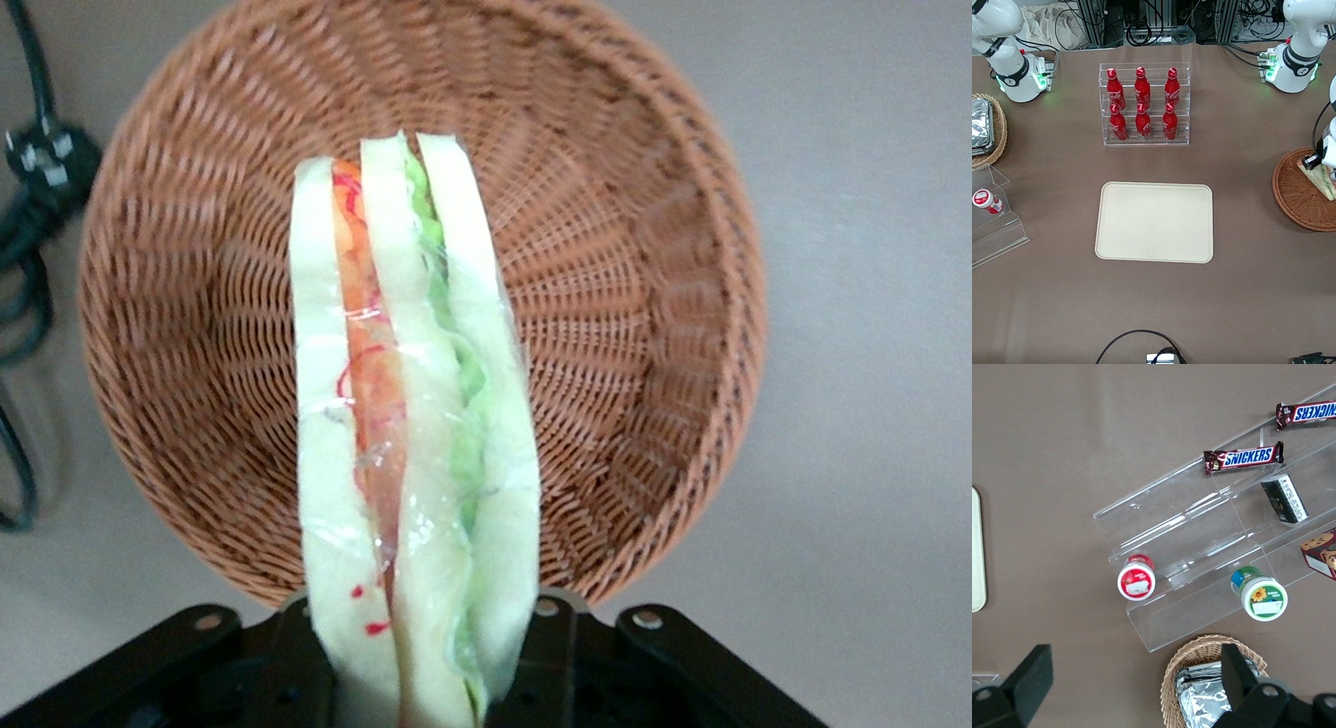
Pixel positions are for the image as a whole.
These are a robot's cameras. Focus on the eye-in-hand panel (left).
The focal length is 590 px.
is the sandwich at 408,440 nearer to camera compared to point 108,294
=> yes
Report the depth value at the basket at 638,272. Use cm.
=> 27.9 cm
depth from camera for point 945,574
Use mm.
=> 308 mm
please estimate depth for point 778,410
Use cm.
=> 29.8 cm
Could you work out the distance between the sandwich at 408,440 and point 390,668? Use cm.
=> 3.6 cm
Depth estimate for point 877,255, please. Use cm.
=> 28.1 cm
